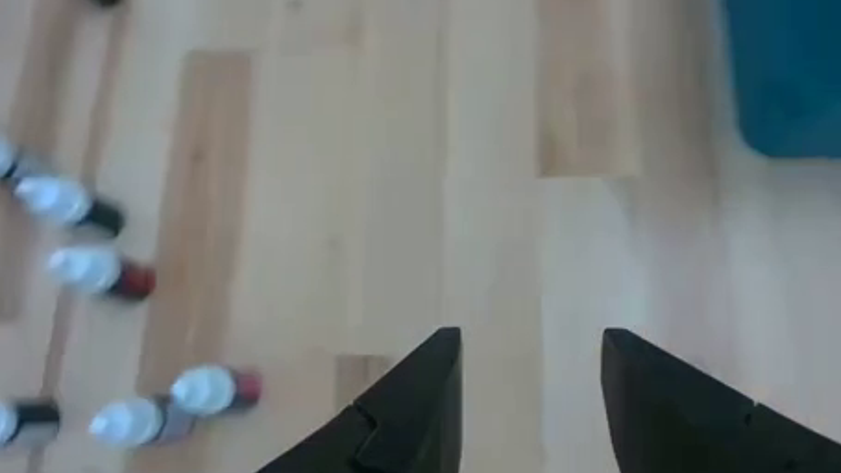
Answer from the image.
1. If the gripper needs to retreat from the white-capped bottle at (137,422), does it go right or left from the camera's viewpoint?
right
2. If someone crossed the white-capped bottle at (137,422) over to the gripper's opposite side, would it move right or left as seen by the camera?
right
